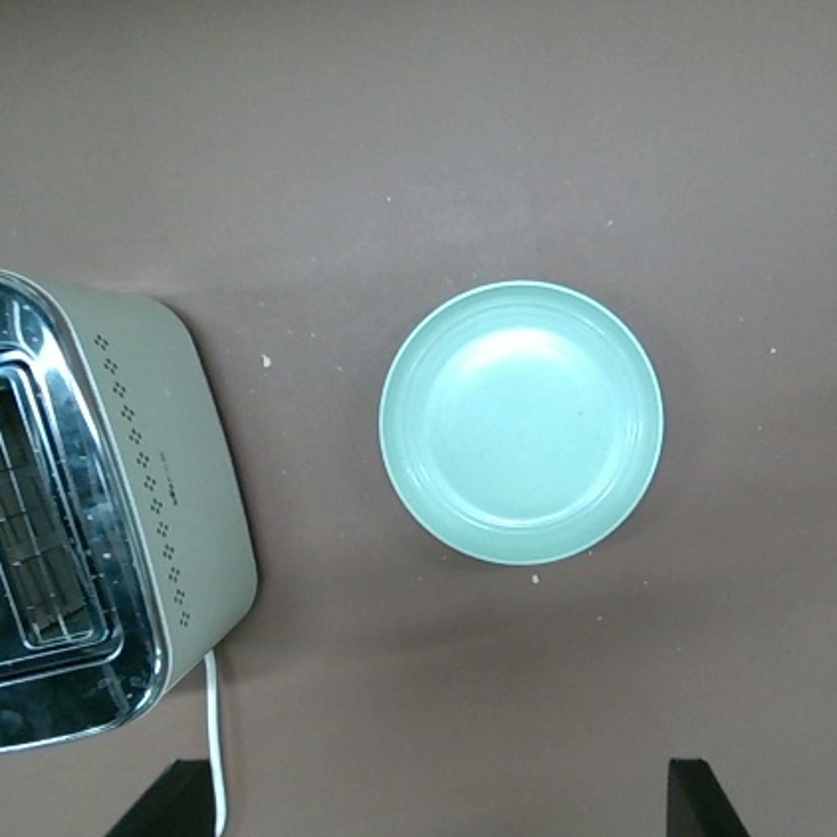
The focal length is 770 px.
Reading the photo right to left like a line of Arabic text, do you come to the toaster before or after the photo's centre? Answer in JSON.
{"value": "after"}
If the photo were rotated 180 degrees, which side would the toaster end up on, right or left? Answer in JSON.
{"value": "right"}
